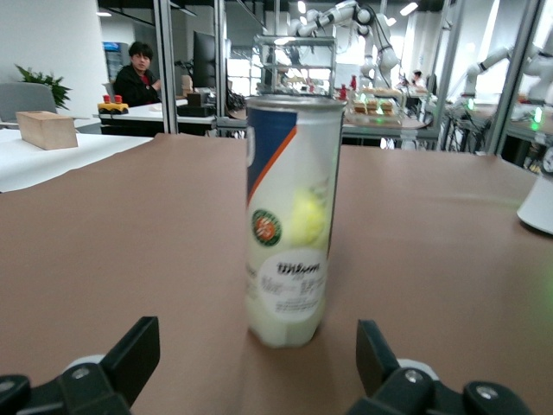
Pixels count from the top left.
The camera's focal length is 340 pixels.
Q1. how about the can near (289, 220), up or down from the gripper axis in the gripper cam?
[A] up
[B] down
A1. A

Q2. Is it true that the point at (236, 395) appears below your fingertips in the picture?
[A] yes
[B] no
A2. A

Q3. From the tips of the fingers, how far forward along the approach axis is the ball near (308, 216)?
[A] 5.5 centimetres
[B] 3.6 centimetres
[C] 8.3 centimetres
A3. C

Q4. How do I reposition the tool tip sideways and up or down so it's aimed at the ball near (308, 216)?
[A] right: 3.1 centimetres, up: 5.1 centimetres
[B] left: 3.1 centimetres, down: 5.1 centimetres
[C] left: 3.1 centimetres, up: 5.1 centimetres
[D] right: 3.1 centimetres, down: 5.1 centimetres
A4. A

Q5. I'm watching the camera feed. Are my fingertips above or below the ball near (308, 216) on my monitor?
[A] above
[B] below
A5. B

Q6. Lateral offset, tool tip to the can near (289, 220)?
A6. Right: 1.8 centimetres

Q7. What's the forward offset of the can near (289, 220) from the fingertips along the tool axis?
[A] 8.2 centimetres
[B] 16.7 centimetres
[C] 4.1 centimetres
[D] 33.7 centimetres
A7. A

